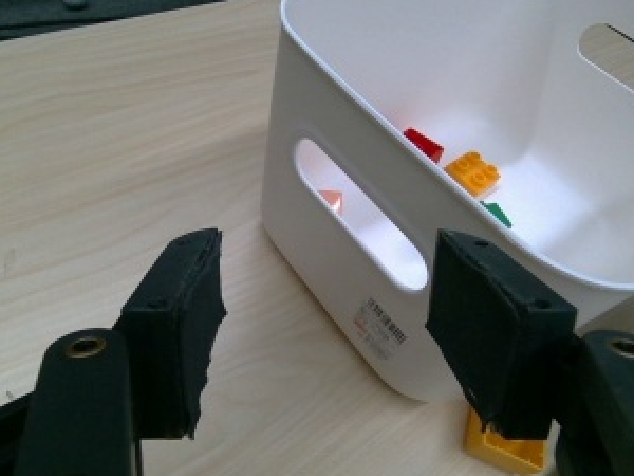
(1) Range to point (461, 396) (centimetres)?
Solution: 26.4 cm
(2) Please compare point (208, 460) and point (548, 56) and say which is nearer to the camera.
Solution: Point (208, 460)
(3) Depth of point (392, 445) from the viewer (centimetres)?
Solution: 24.2 cm
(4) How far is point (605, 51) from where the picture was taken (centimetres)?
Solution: 54.0 cm
